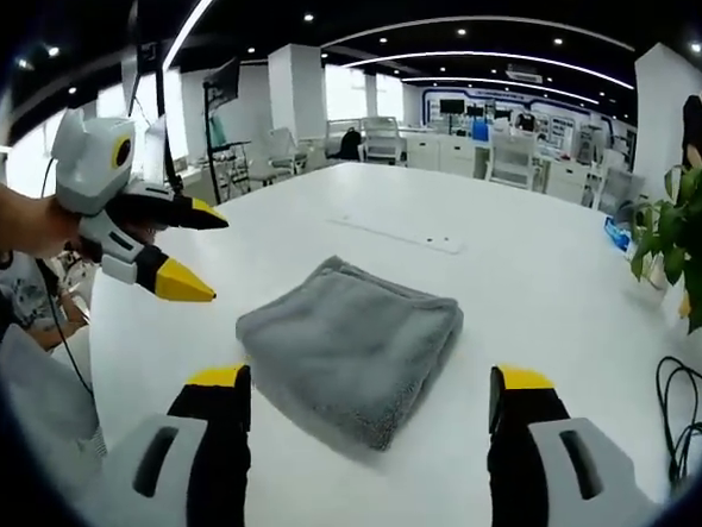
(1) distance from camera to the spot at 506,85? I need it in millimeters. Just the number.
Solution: 4320
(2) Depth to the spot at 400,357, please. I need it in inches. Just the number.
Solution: 7.9
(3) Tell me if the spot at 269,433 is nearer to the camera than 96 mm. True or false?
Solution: false
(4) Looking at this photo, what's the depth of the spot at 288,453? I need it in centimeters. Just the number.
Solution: 16.3
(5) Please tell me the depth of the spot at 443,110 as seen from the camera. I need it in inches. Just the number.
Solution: 192.3
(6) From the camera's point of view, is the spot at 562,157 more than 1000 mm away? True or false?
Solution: true
